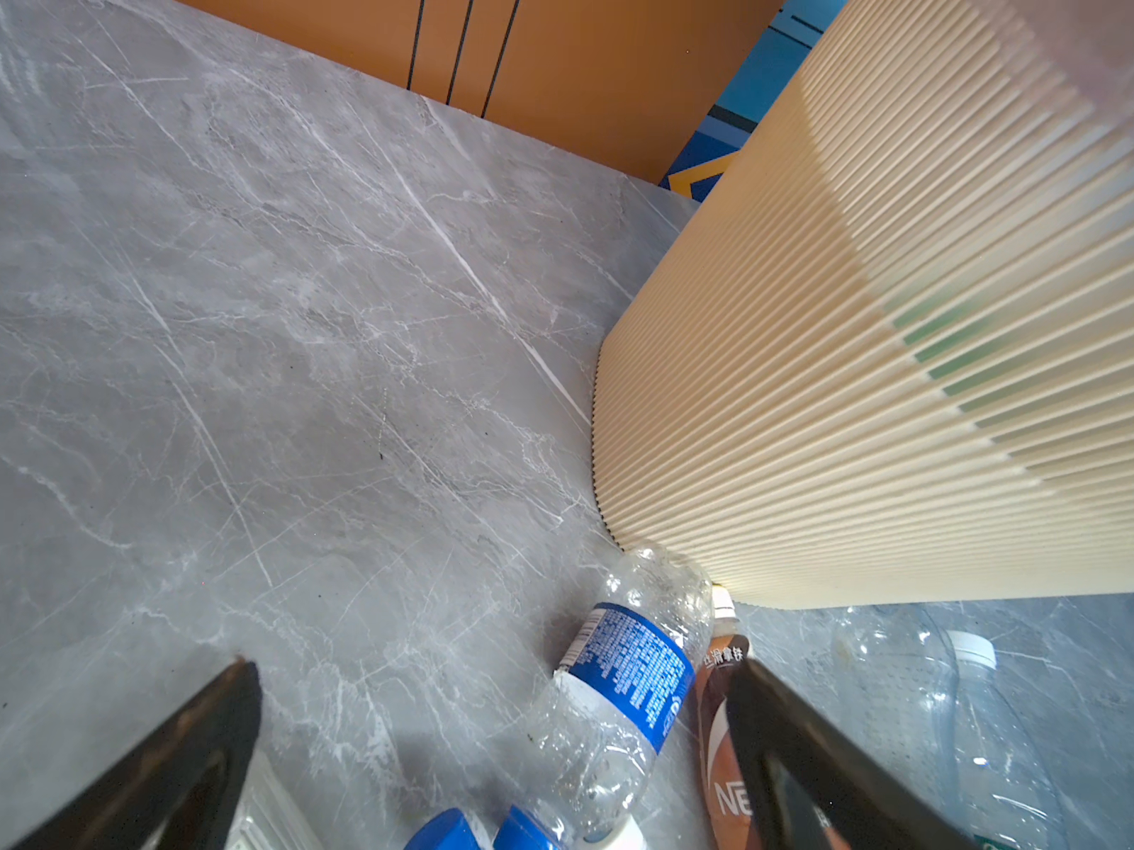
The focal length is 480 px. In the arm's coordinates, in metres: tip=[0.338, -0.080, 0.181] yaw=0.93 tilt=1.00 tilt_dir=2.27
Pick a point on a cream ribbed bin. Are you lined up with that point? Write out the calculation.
Cream ribbed bin: at (862, 367)
Spot straight below the gripper: (376, 695)
Error right in the picture ~ 0.124 m
Error up in the picture ~ 0.088 m
Picture right, in the arm's axes = (cos(yaw), sin(yaw)) = (cos(0.93), sin(0.93)) = (0.598, 0.802)
Picture up, in the arm's axes = (-sin(yaw), cos(yaw)) = (-0.802, 0.598)
Move = error right * picture right + error up * picture up = 0.124 * (0.598, 0.802) + 0.088 * (-0.802, 0.598) = (0.004, 0.152) m
Goal = tip + move = (0.338, -0.080) + (0.004, 0.152) = (0.342, 0.072) m
Length of the move = sqrt(0.004**2 + 0.152**2) = 0.152 m
Lined up (within 0.02 m)? 0.152 >= 0.02, so no
